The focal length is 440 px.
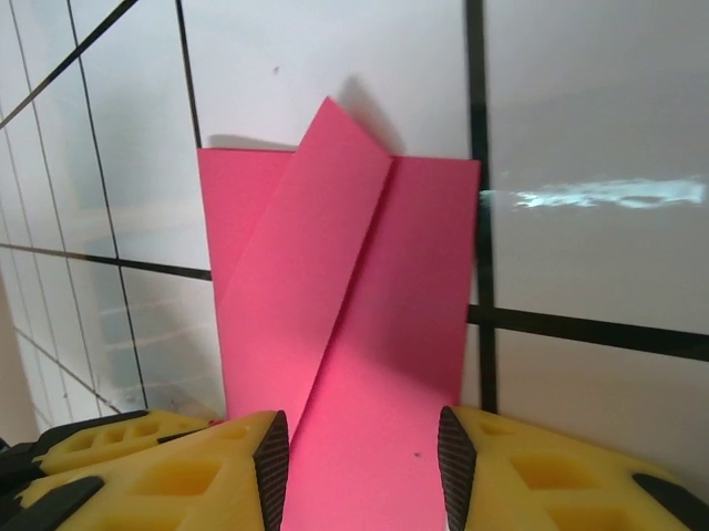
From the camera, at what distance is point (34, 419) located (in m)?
0.568

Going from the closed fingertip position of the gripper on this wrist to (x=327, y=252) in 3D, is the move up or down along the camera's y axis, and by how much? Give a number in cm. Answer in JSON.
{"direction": "up", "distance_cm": 3.9}

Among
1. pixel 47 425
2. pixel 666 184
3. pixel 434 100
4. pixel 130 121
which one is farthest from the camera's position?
pixel 47 425

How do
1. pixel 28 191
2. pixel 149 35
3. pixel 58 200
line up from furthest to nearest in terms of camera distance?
pixel 28 191 > pixel 58 200 > pixel 149 35

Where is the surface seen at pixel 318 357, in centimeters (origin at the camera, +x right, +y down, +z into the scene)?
(-1.0, 2.4, 11.9)

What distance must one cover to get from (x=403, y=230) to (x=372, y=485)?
7.1 cm

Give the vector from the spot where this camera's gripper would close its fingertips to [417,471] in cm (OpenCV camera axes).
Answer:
(1.3, 1.4, 1.1)

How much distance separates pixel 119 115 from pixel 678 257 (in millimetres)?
200

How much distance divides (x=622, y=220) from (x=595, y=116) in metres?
0.016

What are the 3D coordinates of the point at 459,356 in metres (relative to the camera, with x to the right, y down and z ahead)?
(0.021, 0.018, 0.089)

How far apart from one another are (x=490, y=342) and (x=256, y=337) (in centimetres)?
8.0

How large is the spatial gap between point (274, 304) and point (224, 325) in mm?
31

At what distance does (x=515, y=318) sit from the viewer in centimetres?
7.9

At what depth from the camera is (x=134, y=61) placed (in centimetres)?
16.4

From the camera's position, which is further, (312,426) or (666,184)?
(312,426)

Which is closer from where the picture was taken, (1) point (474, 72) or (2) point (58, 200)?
(1) point (474, 72)

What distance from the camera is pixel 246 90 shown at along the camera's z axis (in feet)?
0.395

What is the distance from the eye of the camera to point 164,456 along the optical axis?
7.0 cm

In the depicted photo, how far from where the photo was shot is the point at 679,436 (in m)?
0.065

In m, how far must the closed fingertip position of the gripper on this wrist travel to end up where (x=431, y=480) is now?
0.023

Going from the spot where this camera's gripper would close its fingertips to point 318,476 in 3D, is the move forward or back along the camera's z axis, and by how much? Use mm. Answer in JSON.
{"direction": "forward", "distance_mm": 40}

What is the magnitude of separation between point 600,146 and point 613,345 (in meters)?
0.031

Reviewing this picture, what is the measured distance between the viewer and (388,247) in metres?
0.096

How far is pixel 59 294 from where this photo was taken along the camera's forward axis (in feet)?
1.063

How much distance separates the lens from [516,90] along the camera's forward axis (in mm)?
71

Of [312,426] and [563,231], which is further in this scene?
[312,426]

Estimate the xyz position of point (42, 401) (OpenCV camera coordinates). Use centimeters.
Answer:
(-34.8, 14.6, 48.4)
